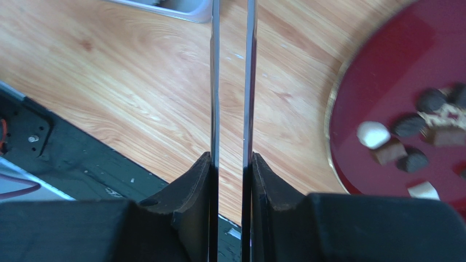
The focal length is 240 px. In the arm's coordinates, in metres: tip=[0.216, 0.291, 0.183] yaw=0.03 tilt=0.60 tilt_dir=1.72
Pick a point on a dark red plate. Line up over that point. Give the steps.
Dark red plate: at (410, 59)
Going straight down, the gripper lands at: (241, 107)
Offset right in the image ≈ 0.194 m
Offset up in the image ≈ 0.059 m
Image right, in the arm's axes = (cos(yaw), sin(yaw)) = (cos(0.03), sin(0.03)) = (1.000, 0.030)
Image up, in the arm's axes = (-sin(yaw), cos(yaw)) = (-0.030, 1.000)
Move = offset right × image right + offset up × image up = 0.194 × (1.000, 0.030) + 0.059 × (-0.030, 1.000) = (0.192, 0.065) m
New position = tip + move = (0.216, 0.291) + (0.192, 0.065) = (0.408, 0.356) m
Distance to move = √(0.192² + 0.065²) = 0.203 m
Lined up to begin with (within 0.02 m)? 0.203 ≥ 0.02, so no
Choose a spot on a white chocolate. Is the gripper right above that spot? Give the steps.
White chocolate: at (374, 135)
Going straight down, the gripper lands at: (241, 107)
Offset right in the image ≈ 0.162 m
Offset up in the image ≈ -0.029 m
Image right, in the arm's axes = (cos(yaw), sin(yaw)) = (cos(0.03), sin(0.03)) = (1.000, 0.030)
Image up, in the arm's axes = (-sin(yaw), cos(yaw)) = (-0.030, 1.000)
Move = offset right × image right + offset up × image up = 0.162 × (1.000, 0.030) + (-0.029) × (-0.030, 1.000) = (0.163, -0.024) m
New position = tip + move = (0.216, 0.291) + (0.163, -0.024) = (0.379, 0.267) m
Distance to move = √(0.163² + (-0.024)²) = 0.165 m
Lined up (within 0.02 m)? 0.165 ≥ 0.02, so no
